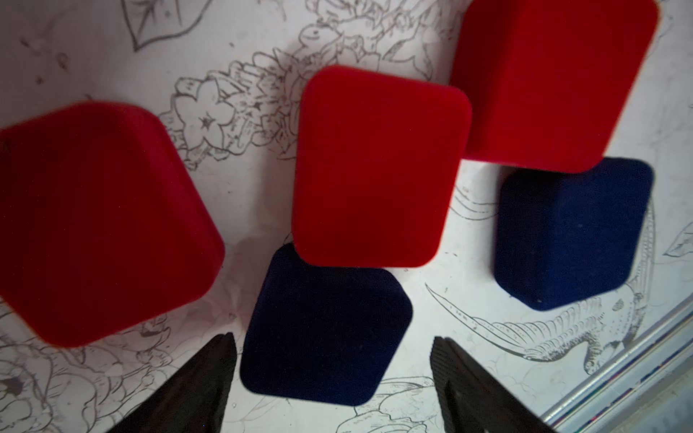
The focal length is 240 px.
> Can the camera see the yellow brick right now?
Nope
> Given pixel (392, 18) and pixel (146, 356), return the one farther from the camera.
I'd go with pixel (146, 356).
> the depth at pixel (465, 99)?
2.9 inches.
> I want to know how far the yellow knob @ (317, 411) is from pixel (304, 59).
The camera can't see the yellow knob from here.
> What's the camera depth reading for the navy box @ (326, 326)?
Maybe 3.4 inches.
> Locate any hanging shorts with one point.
I don't see any hanging shorts in this image.
